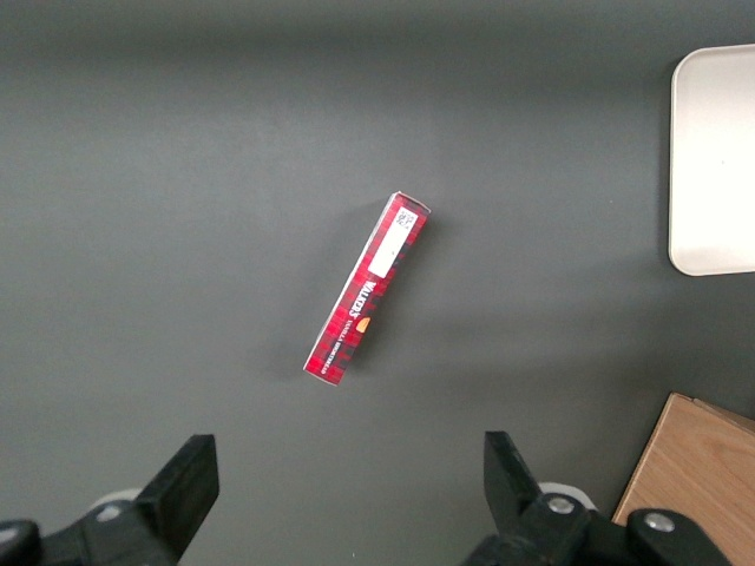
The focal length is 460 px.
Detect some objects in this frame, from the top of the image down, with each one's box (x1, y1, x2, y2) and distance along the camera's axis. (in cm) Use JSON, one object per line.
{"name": "white tray", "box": [669, 45, 755, 276], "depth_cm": 55.3}
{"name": "red plaid box", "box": [303, 192, 431, 386], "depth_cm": 46.7}
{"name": "wooden box", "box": [613, 394, 755, 566], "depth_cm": 51.6}

